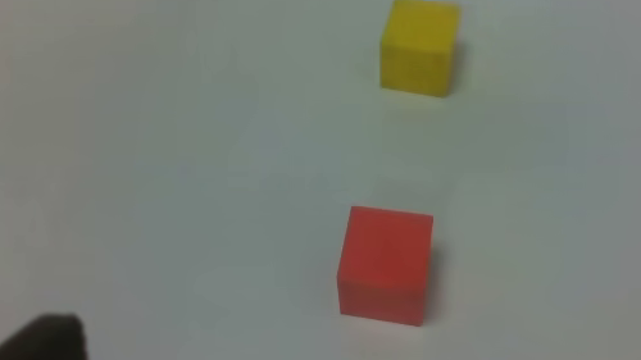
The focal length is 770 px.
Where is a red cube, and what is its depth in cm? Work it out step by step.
Location: (386, 264)
Endpoints: (378, 319), (390, 210)
Apparent span = sqrt((390 - 378)**2 + (319 - 210)**2) = 110 px
Physical span ~ 5.3 cm
Depth = focal length * physical span / apparent span = 770 * 5.3 / 110 = 37.1 cm
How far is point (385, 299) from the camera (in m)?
0.359
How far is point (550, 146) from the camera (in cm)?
44.0
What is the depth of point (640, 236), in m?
0.402
